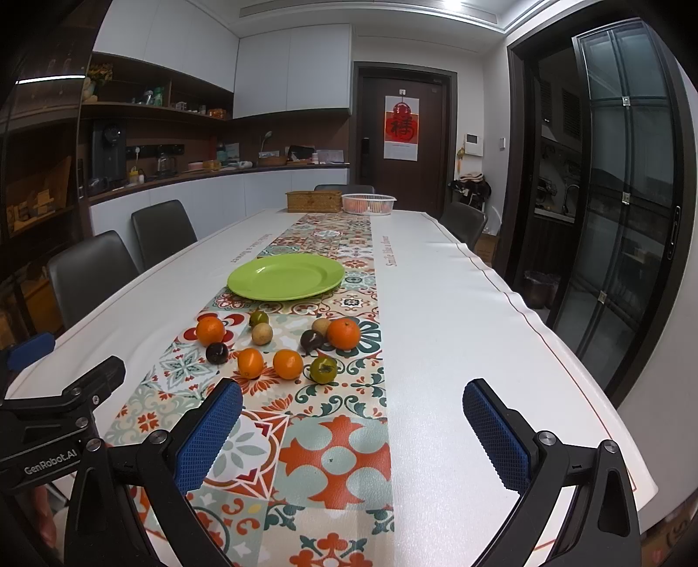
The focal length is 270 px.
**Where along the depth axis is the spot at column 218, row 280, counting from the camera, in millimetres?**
506 mm.

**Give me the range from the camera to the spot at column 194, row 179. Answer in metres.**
1.336 m.

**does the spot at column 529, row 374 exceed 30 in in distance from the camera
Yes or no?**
No.

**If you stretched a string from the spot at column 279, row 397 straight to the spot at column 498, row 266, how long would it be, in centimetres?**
217.4 cm.

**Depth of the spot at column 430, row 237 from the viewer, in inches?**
33.5 in.

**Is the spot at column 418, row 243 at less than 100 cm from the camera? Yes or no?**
Yes.

